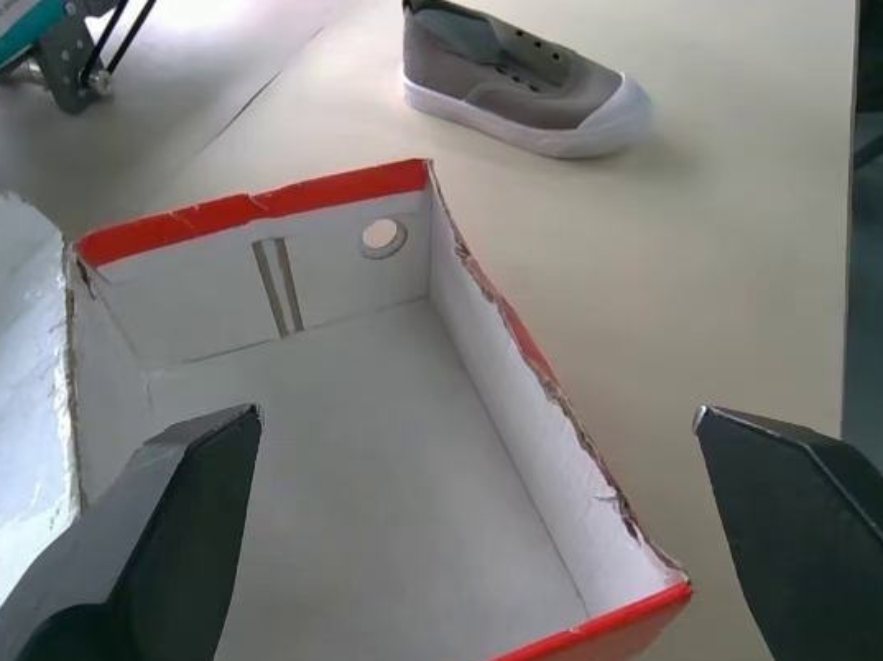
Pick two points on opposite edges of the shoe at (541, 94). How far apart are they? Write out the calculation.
True span ≈ 15.7 cm
Edge pixels: (403, 44), (644, 132)
Span in the image = √((644 - 403)² + (132 - 44)²) = 257 px
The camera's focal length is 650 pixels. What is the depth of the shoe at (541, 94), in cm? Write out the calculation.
Distance from the camera = focal length · true span / span in the image = 650 · 15.7 / 257 = 39.7 cm
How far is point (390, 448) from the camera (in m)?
0.267
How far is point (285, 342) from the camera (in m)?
0.297
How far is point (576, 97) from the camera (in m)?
0.377
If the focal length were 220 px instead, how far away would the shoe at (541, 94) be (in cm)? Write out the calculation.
Distance from the camera = focal length · true span / span in the image = 220 · 15.7 / 257 = 13.4 cm
